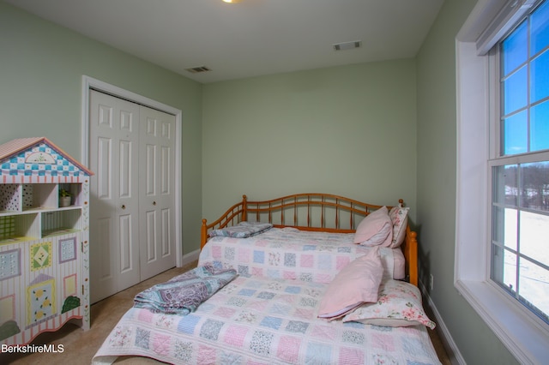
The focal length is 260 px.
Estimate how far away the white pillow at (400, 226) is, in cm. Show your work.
Edges: (399, 204), (393, 248)
Real size ~ 38.6 cm
Size in the image = sqrt((399 - 393)**2 + (248 - 204)**2) = 44 px
Depth = focal length * real size / size in the image = 260 * 38.6 / 44 = 228.1 cm
